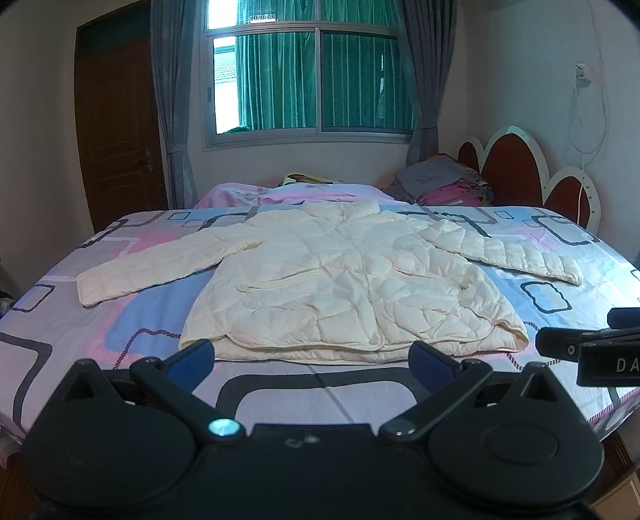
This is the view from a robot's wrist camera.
Relative to the camera, the dark wooden door located at <116, 131> is deeper than the cream quilted jacket located at <348, 279> by 128 centimetres.
Out of the red scalloped headboard located at <516, 171> and the bed located at <280, 380>, closest to the camera is the bed.
The spot at <321, 157> sits 217 centimetres from the camera.
Given the spot at <164, 153> and the spot at <210, 220>, the farther one from the lens is the spot at <164, 153>.
From the red scalloped headboard located at <516, 171> to the dark wooden door located at <116, 131> it is 288 centimetres.
